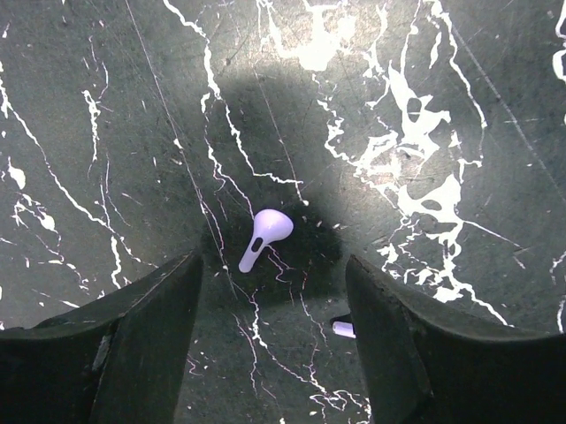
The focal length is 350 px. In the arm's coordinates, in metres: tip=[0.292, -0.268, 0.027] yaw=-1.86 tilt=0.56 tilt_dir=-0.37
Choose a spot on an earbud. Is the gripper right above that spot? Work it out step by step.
Earbud: at (271, 224)
Going straight down, the gripper lands at: (271, 249)
Error right in the picture ~ 0.001 m
Error up in the picture ~ 0.016 m
Picture right, in the arm's axes = (cos(yaw), sin(yaw)) = (cos(-1.86), sin(-1.86)) = (-0.285, -0.958)
Picture up, in the arm's axes = (-sin(yaw), cos(yaw)) = (0.958, -0.285)
Move = error right * picture right + error up * picture up = 0.001 * (-0.285, -0.958) + 0.016 * (0.958, -0.285) = (0.015, -0.006) m
Target = tip + move = (0.292, -0.268) + (0.015, -0.006) = (0.307, -0.274) m
Length of the move = sqrt(0.015**2 + (-0.006)**2) = 0.016 m
Lined up (within 0.02 m)? 0.016 < 0.02, so yes
